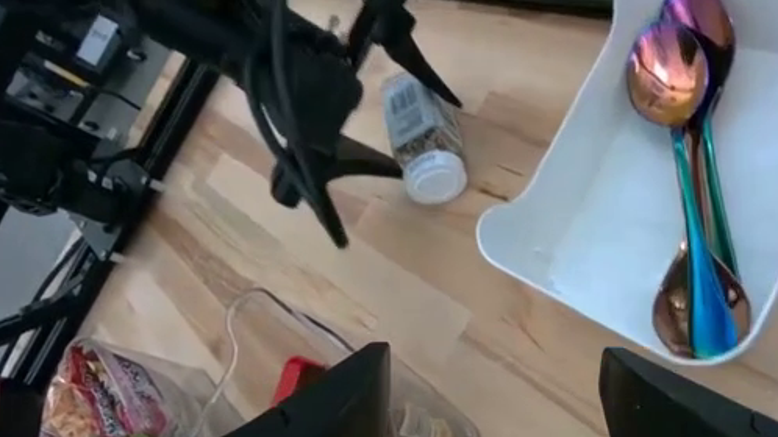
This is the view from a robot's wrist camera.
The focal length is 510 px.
- Counting pixel columns from the left edge, does the spice jar at [424, 130] sit in a higher-numbered column than the spoon at [666, 61]?
- No.
- If the spice jar at [424, 130] slides right in the image, does the sideways gap between it and the spoon at [666, 61] get smaller?
- Yes.
- For the handle at [711, 323] to come late in a sideways sweep across the picture, which side should the sweep start on, left or right?
- Left.
- Would the lens need a longer focus distance for the spice jar at [424, 130] than for the handle at [711, 323]?
- Yes.
